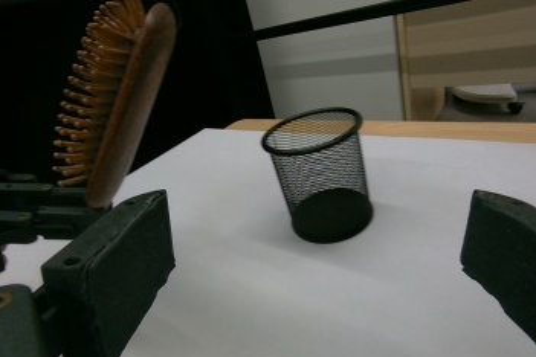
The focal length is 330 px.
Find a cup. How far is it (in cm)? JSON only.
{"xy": [342, 208], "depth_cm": 29.0}
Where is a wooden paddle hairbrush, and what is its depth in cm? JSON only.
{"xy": [129, 41], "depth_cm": 18.5}
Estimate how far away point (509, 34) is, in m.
1.13
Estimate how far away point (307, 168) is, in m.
0.27
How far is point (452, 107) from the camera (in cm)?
185.9
